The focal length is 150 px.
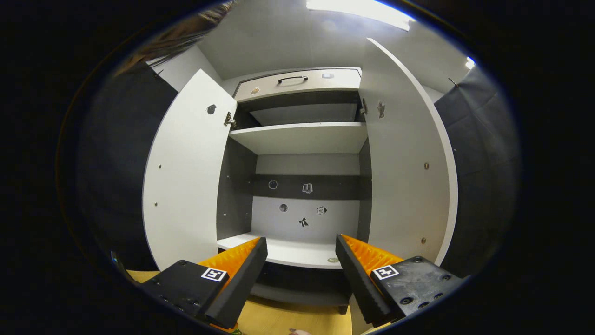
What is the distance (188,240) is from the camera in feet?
0.93

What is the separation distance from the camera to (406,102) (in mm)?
141

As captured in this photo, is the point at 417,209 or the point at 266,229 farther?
the point at 266,229

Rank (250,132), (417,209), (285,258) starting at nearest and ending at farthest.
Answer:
(417,209) → (285,258) → (250,132)

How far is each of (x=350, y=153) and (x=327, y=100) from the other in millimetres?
291

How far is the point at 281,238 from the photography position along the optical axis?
60.5cm

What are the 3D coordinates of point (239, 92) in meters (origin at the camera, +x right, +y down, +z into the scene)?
(-0.253, -0.385, 0.521)

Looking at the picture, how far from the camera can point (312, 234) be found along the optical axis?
609 mm

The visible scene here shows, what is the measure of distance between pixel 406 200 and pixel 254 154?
2.250 feet

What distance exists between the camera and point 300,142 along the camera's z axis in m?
0.56

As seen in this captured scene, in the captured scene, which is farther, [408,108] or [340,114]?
[340,114]

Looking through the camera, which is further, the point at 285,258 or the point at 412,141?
the point at 285,258

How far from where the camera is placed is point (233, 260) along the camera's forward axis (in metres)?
0.09

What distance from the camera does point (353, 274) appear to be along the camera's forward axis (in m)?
0.08

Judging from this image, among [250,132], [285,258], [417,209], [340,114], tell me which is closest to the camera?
[417,209]

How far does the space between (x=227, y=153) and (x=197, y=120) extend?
198 millimetres

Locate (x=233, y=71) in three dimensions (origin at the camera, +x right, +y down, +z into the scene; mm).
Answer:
(-865, -1511, 1414)

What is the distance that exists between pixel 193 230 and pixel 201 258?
0.12 m

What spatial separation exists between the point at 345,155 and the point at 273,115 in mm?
396

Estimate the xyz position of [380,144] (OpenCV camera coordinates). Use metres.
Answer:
(0.181, -0.067, 0.288)

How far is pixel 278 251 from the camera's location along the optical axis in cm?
43.6

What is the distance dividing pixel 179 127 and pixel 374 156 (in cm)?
50.0

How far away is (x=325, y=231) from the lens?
1.963 feet
